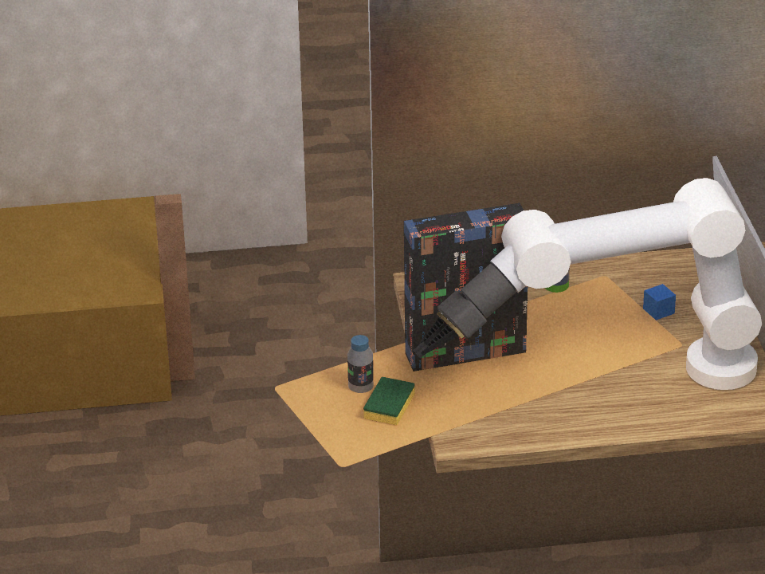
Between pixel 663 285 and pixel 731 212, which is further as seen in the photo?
pixel 663 285

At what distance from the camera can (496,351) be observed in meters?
4.077

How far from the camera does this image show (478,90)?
4.362 metres

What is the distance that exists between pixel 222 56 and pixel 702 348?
199.7cm

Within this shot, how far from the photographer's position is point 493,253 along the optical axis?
395.6cm

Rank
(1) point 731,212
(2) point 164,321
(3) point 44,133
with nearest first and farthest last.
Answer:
(1) point 731,212
(2) point 164,321
(3) point 44,133

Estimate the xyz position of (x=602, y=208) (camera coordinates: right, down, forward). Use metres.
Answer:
(0.429, -0.153, 4.549)

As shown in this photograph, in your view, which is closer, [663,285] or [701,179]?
[701,179]

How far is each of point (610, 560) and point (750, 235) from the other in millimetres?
1196

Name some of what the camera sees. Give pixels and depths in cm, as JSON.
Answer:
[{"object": "box", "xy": [449, 269], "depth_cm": 395.2}, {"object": "sponge", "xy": [389, 401], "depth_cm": 394.9}]

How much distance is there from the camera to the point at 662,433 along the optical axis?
3.907 metres

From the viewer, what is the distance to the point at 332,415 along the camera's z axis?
3.958 metres

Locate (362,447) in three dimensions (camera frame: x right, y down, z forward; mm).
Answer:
(-34, 267, 3887)

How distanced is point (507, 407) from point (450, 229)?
32.1 cm

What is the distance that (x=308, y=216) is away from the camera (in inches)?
240.47

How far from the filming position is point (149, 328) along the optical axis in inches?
210.33

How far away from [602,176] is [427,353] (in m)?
0.667

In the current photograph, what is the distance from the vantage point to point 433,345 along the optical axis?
152.18 inches
